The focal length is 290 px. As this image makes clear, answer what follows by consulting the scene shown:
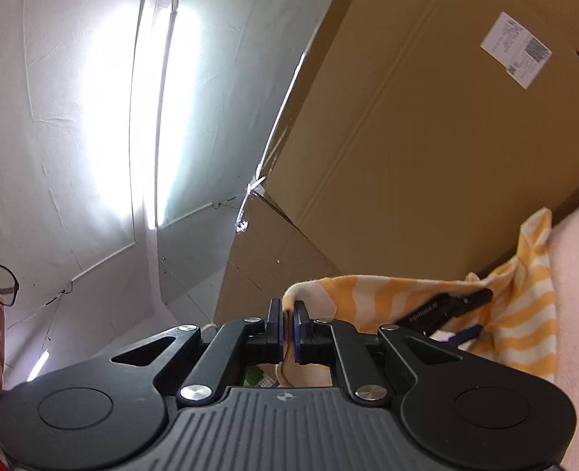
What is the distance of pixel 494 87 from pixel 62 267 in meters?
1.671

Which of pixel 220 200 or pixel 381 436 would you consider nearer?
pixel 381 436

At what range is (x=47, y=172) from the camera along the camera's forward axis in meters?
0.803

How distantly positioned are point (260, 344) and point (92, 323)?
6.896ft

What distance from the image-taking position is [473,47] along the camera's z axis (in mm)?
287

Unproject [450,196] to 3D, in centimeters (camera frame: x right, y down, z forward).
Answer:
(26.1, -6.2, 43.1)

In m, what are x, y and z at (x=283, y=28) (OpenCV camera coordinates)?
(-0.023, -0.983, 1.179)

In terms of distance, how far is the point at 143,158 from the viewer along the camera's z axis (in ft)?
3.630

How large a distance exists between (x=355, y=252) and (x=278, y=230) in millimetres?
219

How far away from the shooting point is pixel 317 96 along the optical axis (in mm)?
493

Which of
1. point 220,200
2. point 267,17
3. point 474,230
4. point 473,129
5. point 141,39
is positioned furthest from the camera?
point 220,200

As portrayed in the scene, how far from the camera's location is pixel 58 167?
834 millimetres

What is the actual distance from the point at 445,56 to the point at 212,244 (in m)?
1.922

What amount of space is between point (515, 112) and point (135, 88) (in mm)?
1110

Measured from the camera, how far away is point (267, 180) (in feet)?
2.254

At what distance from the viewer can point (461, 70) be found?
318 mm

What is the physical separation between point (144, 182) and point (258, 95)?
0.744m

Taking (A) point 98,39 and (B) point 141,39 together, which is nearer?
(A) point 98,39

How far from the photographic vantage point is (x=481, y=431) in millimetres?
38

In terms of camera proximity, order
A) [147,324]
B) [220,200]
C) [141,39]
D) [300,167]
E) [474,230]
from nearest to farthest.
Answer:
[474,230] → [300,167] → [141,39] → [220,200] → [147,324]

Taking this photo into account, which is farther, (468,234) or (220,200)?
(220,200)

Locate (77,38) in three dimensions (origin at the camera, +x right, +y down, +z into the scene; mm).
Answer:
(-628, -581, 566)

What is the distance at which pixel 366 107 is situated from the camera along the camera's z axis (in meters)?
0.446
